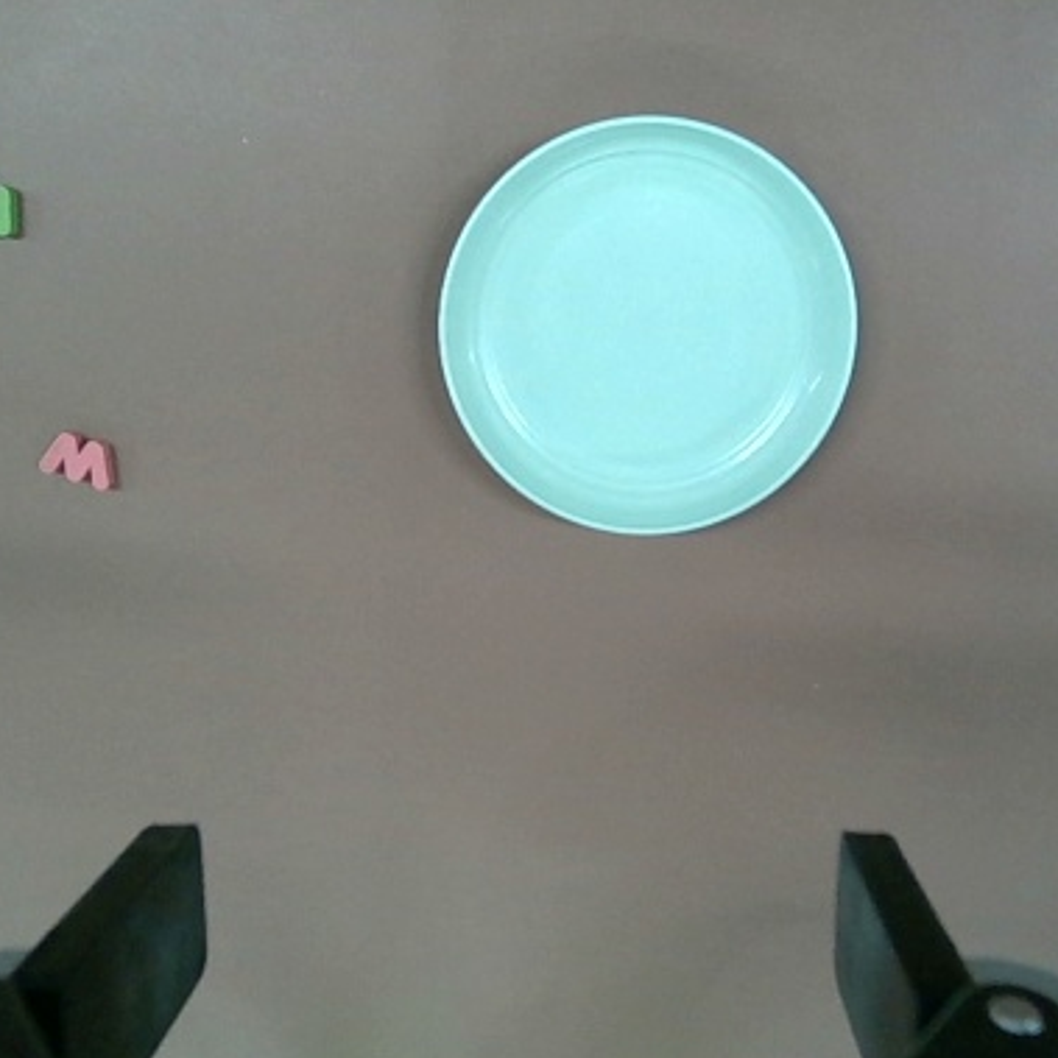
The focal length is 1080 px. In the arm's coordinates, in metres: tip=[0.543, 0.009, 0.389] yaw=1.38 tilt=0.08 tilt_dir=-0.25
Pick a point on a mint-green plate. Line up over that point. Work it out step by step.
Mint-green plate: at (646, 300)
Going straight down, the gripper lands at: (576, 431)
Gap right in the picture ~ 0.035 m
Gap up in the picture ~ 0.065 m
Picture right, in the arm's axes = (cos(yaw), sin(yaw)) = (cos(1.38), sin(1.38)) = (0.190, 0.982)
Picture up, in the arm's axes = (-sin(yaw), cos(yaw)) = (-0.982, 0.190)
Move = gap right * picture right + gap up * picture up = 0.035 * (0.190, 0.982) + 0.065 * (-0.982, 0.190) = (-0.057, 0.047) m
New position = tip + move = (0.543, 0.009) + (-0.057, 0.047) = (0.486, 0.056) m
Length of the move = sqrt((-0.057)**2 + 0.047**2) = 0.074 m
Lined up before moving (within 0.02 m)? 0.074 >= 0.02, so no
